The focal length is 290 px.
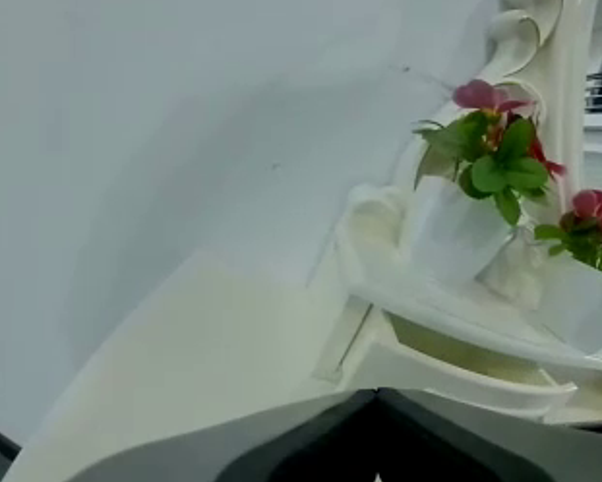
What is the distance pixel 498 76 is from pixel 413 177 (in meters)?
0.127

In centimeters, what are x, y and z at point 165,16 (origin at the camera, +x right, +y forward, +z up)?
(-13.7, 23.6, 20.5)

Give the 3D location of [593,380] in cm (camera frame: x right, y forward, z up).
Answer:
(41.1, 26.2, -21.0)

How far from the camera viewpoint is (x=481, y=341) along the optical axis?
138mm

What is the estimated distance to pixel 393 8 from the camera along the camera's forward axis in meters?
0.224

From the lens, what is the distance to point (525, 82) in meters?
0.198

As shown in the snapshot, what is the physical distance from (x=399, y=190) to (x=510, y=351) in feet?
0.547

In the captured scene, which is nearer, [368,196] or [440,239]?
[440,239]

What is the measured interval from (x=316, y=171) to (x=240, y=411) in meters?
0.208

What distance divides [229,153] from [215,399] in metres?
0.206

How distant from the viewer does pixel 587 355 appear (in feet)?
0.537

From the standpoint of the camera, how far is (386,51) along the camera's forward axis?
23.8 cm

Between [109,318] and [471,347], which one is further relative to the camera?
[109,318]

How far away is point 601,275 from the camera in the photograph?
0.144 m

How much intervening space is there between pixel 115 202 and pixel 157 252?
0.068 metres

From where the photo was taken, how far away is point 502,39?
0.669 ft

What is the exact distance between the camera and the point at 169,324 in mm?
205

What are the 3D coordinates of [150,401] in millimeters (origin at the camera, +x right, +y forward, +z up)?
(-85, 145, -84)

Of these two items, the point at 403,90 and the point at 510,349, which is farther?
the point at 403,90

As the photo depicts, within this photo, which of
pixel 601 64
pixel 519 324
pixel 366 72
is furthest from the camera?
pixel 601 64

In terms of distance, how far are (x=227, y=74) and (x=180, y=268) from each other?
18.0cm

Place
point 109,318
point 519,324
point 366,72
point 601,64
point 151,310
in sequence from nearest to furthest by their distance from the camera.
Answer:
1. point 519,324
2. point 151,310
3. point 366,72
4. point 109,318
5. point 601,64

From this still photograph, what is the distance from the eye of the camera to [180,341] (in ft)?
0.634
